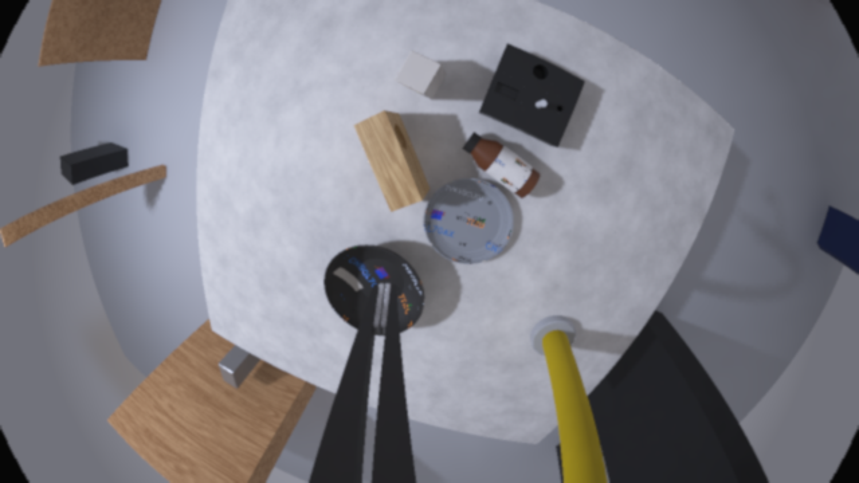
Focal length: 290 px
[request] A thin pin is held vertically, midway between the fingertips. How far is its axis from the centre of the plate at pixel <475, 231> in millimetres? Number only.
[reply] 86
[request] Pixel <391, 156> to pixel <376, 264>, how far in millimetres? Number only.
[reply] 213
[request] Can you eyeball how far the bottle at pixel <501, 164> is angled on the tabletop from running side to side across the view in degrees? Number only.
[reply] 33
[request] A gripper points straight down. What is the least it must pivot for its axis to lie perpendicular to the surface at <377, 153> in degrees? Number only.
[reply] 0
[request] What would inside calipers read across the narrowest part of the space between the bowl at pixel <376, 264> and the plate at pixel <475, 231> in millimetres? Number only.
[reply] 45
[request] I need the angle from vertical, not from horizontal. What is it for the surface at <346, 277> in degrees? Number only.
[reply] 55
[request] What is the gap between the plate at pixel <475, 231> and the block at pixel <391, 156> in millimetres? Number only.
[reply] 8
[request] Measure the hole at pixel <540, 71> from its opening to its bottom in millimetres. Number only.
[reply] 29
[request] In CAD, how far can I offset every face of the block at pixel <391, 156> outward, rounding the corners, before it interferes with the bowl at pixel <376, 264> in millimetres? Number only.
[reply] 70
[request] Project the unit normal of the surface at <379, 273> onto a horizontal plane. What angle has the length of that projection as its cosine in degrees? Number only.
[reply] 90
